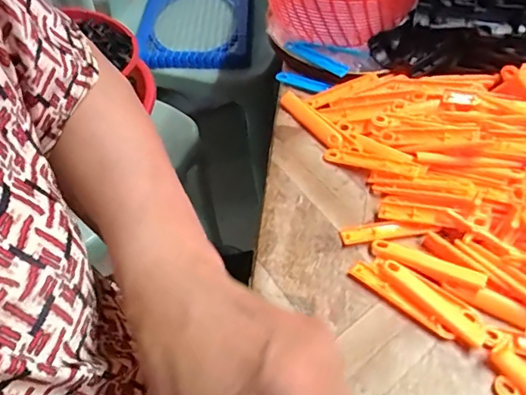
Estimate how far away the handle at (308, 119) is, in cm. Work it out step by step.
Opposite edges: (282, 94), (341, 147)
True size ≈ 7.2 cm
Size in the image = √((341 - 282)² + (147 - 94)²) = 79 px
Focal length ≈ 470 px
Distance from the camera = focal length × true size / size in the image = 470 × 7.2 / 79 = 42.8 cm
